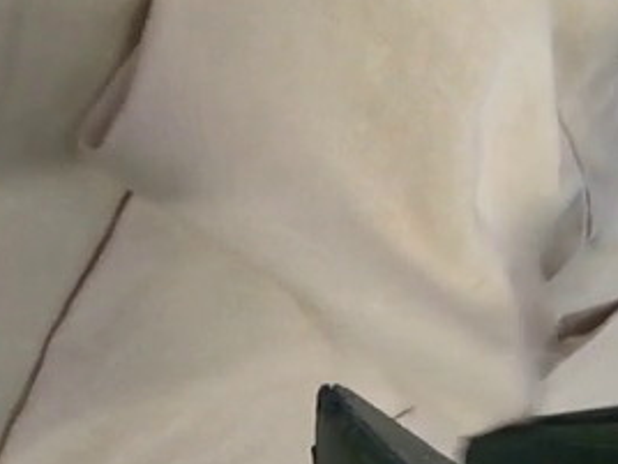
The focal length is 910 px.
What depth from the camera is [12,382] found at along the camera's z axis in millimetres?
204

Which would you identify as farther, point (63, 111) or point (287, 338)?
point (287, 338)

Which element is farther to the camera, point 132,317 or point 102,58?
point 132,317

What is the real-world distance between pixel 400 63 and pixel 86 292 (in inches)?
3.63

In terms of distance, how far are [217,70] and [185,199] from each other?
0.097ft

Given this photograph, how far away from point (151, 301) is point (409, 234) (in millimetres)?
68

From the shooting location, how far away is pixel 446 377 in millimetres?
273

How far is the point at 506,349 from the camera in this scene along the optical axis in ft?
0.90

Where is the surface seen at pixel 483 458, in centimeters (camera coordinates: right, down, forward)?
(5.2, 6.9, 28.3)

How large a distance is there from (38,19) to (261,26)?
5.0 centimetres

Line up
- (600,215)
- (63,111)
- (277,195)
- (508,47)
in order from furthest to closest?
(600,215) > (508,47) > (277,195) > (63,111)

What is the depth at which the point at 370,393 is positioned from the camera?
29.5cm

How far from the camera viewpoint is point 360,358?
0.28m

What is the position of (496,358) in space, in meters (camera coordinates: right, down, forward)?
(0.054, 0.037, 0.274)

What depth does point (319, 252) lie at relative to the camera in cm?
22.6

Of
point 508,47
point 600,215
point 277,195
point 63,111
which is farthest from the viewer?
point 600,215

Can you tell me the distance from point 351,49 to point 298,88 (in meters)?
0.02

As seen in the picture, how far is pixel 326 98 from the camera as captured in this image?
21.5cm

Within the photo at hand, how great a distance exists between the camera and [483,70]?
24.2cm

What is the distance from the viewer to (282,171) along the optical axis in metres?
0.21

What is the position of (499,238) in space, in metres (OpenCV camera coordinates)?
(0.054, 0.003, 0.276)

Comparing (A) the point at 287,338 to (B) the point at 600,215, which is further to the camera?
(B) the point at 600,215
